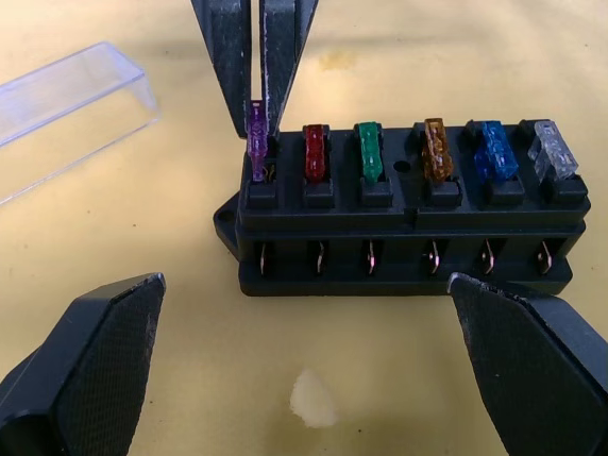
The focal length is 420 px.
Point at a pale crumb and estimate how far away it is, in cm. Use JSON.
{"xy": [313, 397], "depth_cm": 10.8}
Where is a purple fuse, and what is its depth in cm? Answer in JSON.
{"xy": [258, 139], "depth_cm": 11.0}
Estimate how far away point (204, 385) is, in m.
0.111
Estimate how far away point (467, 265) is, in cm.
12.3
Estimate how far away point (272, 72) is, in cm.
10.7
